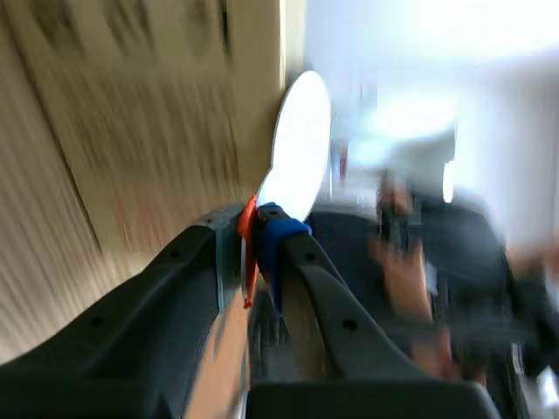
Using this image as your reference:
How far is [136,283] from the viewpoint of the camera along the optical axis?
7.2 centimetres

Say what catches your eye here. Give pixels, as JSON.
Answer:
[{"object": "paddle", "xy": [301, 144]}]

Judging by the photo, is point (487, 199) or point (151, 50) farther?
point (487, 199)

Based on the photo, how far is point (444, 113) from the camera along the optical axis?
97.53 inches

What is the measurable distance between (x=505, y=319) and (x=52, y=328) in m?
0.900

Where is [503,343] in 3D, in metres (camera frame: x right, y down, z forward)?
(0.470, 0.293, 0.725)

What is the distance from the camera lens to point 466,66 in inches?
87.60

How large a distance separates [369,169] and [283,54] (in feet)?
8.574

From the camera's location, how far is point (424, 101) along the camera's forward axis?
98.33 inches

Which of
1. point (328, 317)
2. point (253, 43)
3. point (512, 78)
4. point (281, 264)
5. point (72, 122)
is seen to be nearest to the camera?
point (328, 317)

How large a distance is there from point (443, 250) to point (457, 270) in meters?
0.062

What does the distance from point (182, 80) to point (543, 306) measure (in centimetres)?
94.0

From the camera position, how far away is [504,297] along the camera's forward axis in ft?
2.784

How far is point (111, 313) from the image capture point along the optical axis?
0.063 m

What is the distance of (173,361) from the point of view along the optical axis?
7.3 centimetres

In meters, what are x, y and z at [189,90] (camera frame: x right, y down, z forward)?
(-0.037, -0.045, 0.131)

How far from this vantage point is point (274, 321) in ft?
2.597

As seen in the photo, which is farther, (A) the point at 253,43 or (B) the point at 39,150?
(B) the point at 39,150
